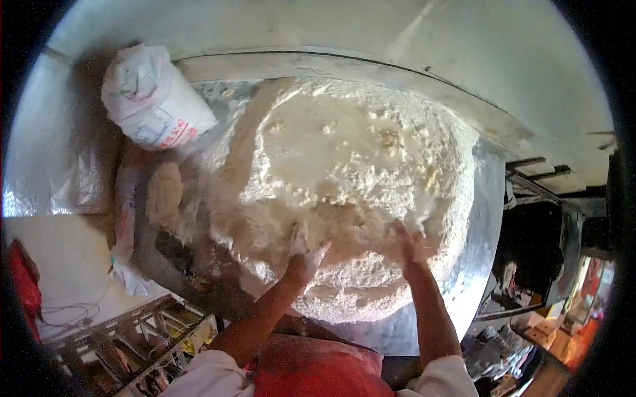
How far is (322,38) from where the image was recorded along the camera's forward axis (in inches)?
14.19

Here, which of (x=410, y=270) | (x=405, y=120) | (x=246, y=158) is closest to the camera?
(x=410, y=270)

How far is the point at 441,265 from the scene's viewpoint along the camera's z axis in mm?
468

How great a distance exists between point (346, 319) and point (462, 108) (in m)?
0.660

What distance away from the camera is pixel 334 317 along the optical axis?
0.489m

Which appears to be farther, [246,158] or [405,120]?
[246,158]

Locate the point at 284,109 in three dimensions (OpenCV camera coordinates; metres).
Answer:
(-0.074, -0.240, 0.487)

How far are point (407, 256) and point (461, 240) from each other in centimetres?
26.9

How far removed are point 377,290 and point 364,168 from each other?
301 millimetres

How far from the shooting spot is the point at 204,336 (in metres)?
0.714

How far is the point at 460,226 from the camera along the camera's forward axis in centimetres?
46.8

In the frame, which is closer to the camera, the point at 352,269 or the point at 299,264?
the point at 299,264

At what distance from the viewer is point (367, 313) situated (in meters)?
0.466

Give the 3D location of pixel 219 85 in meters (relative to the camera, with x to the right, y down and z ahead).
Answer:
(-0.322, -0.402, 0.567)

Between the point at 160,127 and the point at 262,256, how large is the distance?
0.458 meters

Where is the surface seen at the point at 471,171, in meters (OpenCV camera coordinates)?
(0.483, -0.091, 0.476)

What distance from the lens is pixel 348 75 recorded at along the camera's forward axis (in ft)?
1.450

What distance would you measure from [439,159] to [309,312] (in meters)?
0.531

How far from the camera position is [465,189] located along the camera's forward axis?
1.395ft

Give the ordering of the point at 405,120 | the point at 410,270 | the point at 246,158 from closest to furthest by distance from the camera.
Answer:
the point at 410,270 < the point at 405,120 < the point at 246,158

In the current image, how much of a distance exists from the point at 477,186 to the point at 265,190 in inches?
24.85

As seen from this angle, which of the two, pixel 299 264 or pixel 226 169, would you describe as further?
pixel 226 169

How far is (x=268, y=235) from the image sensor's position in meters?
0.474
